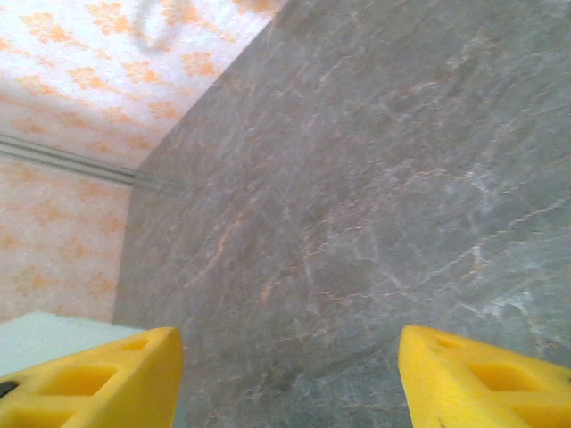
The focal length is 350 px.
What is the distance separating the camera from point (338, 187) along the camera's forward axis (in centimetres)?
28.5

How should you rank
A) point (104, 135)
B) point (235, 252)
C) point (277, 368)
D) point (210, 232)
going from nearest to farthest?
point (277, 368), point (235, 252), point (210, 232), point (104, 135)

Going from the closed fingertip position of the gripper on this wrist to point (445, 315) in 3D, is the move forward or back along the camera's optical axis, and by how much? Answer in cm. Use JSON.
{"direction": "forward", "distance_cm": 10.3}

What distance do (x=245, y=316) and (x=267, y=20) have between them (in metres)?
0.365

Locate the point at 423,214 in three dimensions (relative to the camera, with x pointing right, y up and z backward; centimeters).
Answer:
(8.5, -0.2, -22.0)

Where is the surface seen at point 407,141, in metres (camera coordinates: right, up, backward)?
(0.082, 0.049, -0.242)

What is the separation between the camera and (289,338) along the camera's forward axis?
0.958 ft

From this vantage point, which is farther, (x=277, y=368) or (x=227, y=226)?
(x=227, y=226)

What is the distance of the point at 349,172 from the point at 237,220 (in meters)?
0.167

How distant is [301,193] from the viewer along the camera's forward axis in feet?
1.054

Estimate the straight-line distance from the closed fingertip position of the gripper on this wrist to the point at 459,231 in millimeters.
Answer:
147

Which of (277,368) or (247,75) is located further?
(247,75)

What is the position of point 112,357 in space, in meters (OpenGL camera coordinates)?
(-0.038, -0.031, -0.074)

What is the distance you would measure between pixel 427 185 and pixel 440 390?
6.72 inches

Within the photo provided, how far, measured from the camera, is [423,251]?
21.5 cm

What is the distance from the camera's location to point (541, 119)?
17.9cm

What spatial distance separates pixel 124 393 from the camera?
0.208 feet

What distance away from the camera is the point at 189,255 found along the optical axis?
48.4 cm

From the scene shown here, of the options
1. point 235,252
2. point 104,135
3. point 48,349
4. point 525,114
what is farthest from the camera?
point 104,135

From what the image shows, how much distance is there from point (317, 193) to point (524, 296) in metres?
0.173

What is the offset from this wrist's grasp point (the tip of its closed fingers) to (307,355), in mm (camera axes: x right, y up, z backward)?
(14, -78, -179)

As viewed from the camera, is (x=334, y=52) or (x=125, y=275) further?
(x=125, y=275)

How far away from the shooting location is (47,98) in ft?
1.938

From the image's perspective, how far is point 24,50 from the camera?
49.4 centimetres

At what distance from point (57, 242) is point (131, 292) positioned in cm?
21.6

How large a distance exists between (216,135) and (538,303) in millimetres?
431

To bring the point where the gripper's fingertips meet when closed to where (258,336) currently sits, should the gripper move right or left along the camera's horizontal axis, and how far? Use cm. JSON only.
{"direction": "left", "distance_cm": 2.9}
